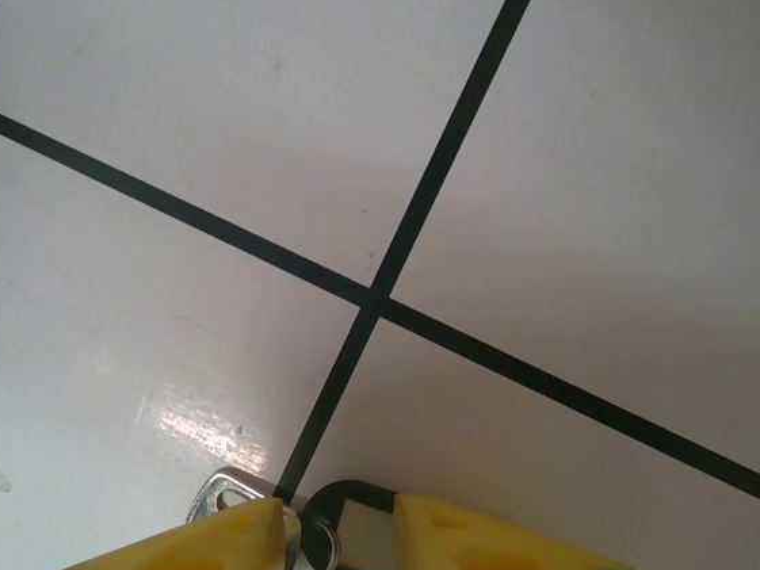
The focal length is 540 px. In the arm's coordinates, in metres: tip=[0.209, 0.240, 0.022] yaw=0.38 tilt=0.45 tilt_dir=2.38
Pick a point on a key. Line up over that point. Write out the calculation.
Key: at (347, 489)
Spot straight below the gripper: (349, 499)
Error right in the picture ≈ -0.001 m
Error up in the picture ≈ 0.001 m
Picture right, in the arm's axes = (cos(yaw), sin(yaw)) = (cos(0.38), sin(0.38)) = (0.929, 0.371)
Picture up, in the arm's axes = (-sin(yaw), cos(yaw)) = (-0.371, 0.929)
Move = error right × picture right + error up × picture up = -0.001 × (0.929, 0.371) + 0.001 × (-0.371, 0.929) = (-0.001, 0.001) m
Goal = tip + move = (0.209, 0.240) + (-0.001, 0.001) = (0.208, 0.241) m
Distance to move = √((-0.001)² + 0.001²) = 0.001 m
Lined up before the move (within 0.02 m)? 0.001 < 0.02, so yes
